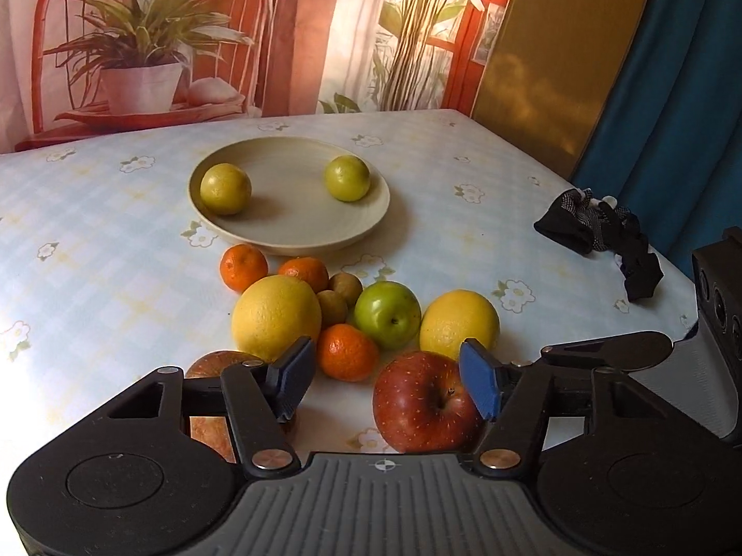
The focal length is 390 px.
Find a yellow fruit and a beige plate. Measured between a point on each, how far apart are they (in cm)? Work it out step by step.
Yellow fruit: pixel (277, 311), depth ~ 21.1 cm
Beige plate: pixel (291, 215), depth ~ 35.7 cm
Difference in the image plane ~ 7.4 cm
Depth difference = 35.7 - 21.1 = 14.6 cm
Distance = sqrt(difference in the image plane**2 + depth difference**2) = sqrt(7.4**2 + 14.6**2) = 16.4 cm
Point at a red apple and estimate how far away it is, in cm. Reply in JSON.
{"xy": [423, 409], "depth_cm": 18.1}
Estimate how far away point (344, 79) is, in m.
0.681
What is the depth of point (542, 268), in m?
0.386
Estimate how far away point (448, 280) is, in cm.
34.1
